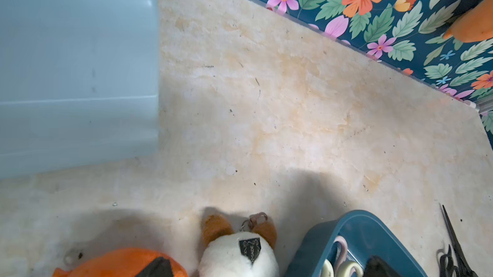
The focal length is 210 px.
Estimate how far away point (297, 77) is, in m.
0.33
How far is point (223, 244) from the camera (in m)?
0.18
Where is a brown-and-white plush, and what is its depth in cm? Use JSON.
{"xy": [238, 269], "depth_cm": 17.2}
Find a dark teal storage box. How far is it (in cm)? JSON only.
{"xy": [370, 239], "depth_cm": 24.2}
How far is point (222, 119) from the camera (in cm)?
25.1
